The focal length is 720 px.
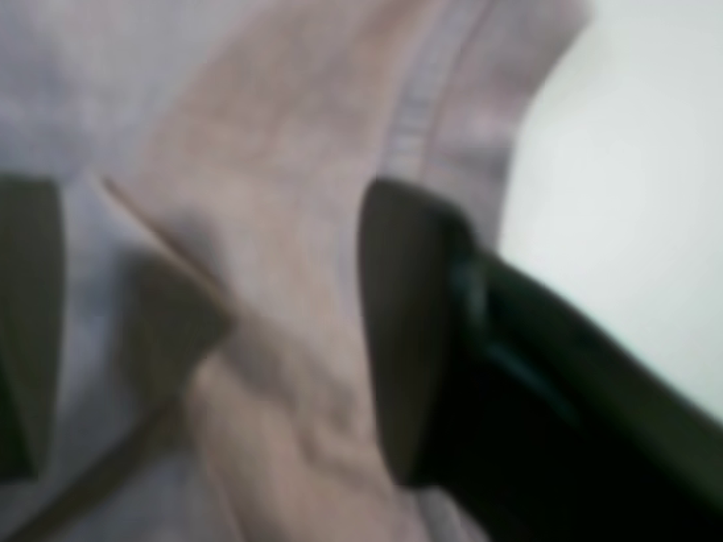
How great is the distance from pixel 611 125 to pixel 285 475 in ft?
0.361

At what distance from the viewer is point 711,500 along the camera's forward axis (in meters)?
0.061

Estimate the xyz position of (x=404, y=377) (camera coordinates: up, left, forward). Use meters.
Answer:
(-0.014, -0.005, 0.098)

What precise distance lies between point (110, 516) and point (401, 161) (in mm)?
102

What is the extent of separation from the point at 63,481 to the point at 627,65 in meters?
0.160

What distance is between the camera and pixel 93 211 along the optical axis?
149 millimetres

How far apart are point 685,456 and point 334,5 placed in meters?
0.129

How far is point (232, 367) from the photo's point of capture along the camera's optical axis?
15.7cm

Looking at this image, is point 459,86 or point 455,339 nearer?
point 455,339

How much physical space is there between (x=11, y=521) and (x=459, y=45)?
146 millimetres

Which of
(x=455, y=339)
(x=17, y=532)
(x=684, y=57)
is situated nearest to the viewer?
(x=455, y=339)

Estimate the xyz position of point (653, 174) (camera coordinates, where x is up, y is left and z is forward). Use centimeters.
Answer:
(2.2, -6.6, 18.6)

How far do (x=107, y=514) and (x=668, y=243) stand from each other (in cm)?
14.3

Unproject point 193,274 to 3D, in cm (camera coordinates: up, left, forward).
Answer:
(-0.1, 3.7, 15.5)

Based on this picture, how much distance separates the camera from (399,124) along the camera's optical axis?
0.558ft

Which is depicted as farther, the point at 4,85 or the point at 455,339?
the point at 4,85

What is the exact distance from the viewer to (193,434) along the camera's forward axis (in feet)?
0.506

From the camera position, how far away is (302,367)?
16.2 centimetres

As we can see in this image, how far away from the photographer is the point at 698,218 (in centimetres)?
18.9

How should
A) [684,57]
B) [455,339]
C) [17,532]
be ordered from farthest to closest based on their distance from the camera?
[684,57] > [17,532] > [455,339]

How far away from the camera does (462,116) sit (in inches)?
6.84

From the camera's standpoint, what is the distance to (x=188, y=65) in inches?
6.15

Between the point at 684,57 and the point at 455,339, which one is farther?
the point at 684,57
